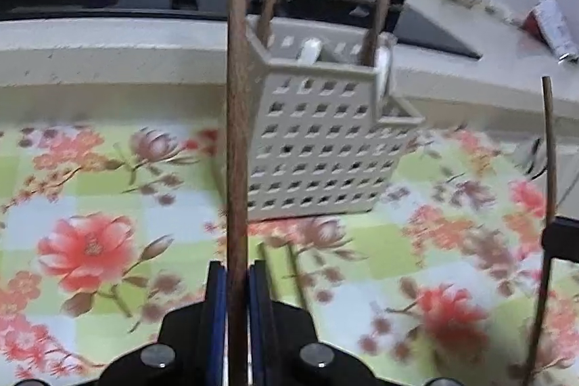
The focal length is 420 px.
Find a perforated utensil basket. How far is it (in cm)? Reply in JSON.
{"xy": [327, 147], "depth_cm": 31.1}
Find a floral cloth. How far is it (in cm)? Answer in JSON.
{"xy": [1, 257], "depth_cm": 26.8}
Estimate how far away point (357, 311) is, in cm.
29.1
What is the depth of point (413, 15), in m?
0.64
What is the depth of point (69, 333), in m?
0.24
